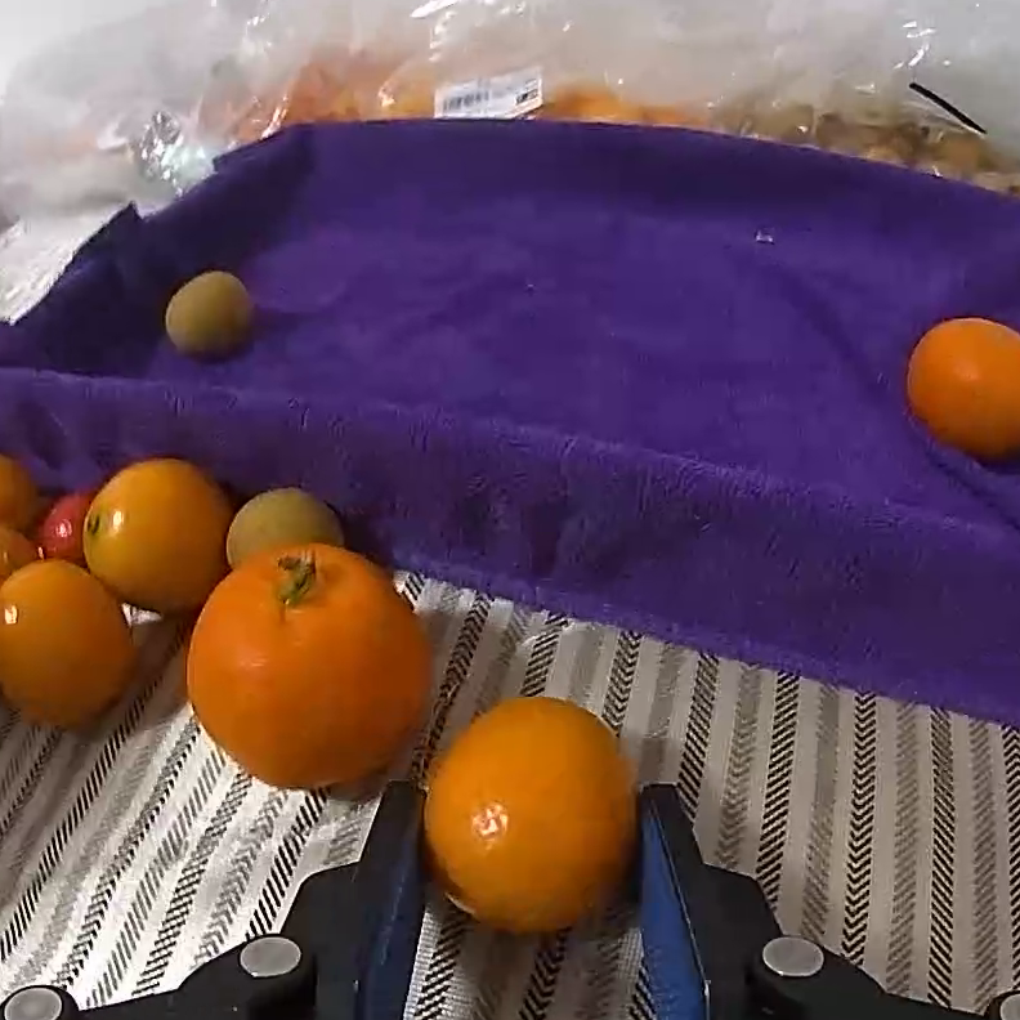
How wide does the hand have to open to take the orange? 3.0 centimetres
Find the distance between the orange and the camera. 10.3 centimetres
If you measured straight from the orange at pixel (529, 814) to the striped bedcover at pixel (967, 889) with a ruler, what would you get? 7.8 centimetres
